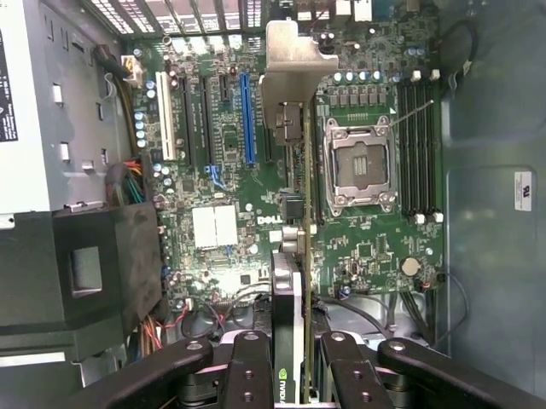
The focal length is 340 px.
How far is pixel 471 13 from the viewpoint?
29.9 cm

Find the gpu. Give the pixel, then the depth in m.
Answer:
[287, 281], 0.132 m

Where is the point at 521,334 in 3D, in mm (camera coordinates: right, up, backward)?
(200, -101, -266)

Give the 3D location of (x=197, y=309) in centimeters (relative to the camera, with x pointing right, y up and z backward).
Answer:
(-8.1, -11.0, -36.3)

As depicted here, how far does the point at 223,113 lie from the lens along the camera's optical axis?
0.346 m

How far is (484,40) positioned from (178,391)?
34.8cm

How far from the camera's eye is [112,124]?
1.005 feet

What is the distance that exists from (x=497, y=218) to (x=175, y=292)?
318mm

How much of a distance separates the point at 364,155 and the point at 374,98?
60mm

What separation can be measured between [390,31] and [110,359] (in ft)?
1.331

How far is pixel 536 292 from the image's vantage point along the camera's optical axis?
9.76 inches

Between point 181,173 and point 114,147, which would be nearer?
point 114,147

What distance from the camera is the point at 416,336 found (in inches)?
15.48

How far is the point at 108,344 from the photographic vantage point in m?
0.236

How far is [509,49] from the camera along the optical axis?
10.21 inches

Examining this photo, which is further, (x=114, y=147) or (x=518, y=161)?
(x=114, y=147)

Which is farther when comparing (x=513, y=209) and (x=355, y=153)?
(x=355, y=153)

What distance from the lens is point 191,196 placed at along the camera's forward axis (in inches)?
13.85
